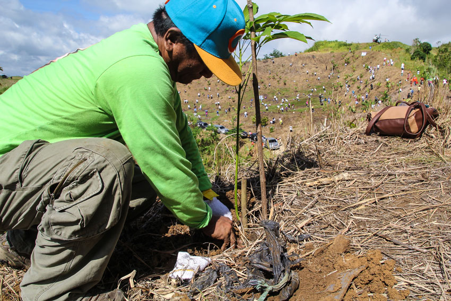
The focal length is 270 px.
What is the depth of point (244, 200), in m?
1.629
